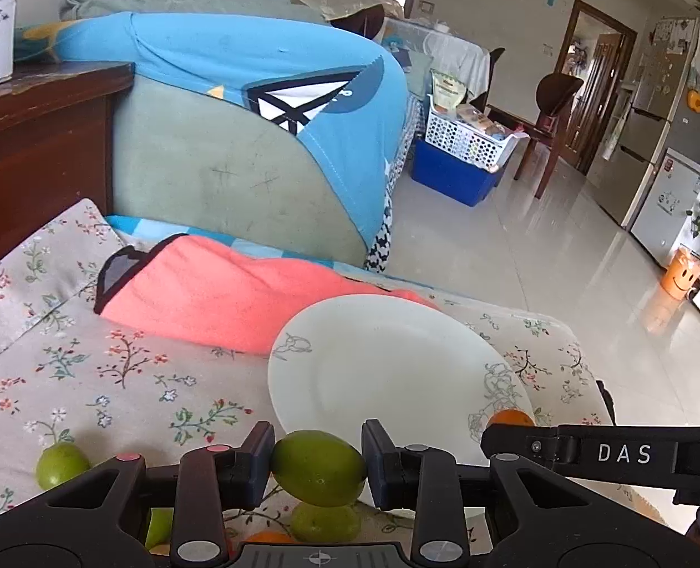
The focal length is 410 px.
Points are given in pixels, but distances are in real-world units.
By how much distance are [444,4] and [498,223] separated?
11.441ft

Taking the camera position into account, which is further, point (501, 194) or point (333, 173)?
point (501, 194)

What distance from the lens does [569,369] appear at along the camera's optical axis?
386mm

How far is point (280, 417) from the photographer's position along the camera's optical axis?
23.6 centimetres

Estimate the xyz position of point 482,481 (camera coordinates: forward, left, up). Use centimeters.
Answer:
(8.9, -3.3, -4.7)

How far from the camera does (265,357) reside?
0.302 metres

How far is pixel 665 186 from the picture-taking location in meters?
2.181

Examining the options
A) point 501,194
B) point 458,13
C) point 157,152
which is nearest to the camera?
point 157,152

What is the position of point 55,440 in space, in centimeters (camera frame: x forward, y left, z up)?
(19.1, 17.8, -9.0)

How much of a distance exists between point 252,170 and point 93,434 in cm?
30.6

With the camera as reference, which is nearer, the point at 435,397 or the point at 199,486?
the point at 199,486

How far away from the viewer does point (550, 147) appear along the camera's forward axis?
220.7cm

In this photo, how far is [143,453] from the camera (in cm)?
20.6

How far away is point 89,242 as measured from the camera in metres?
0.353

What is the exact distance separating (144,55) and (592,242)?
2.274m

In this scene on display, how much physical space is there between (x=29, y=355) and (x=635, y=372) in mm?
1442

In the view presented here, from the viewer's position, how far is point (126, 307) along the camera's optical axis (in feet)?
0.897

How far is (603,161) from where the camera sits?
3.119 meters

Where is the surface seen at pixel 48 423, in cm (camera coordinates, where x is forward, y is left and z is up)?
(19.8, 18.8, -8.2)

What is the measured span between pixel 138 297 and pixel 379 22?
2.092 metres

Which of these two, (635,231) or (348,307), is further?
(635,231)

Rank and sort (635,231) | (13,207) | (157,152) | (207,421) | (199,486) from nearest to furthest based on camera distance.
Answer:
1. (199,486)
2. (207,421)
3. (13,207)
4. (157,152)
5. (635,231)

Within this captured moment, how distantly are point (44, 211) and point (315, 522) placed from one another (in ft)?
1.197
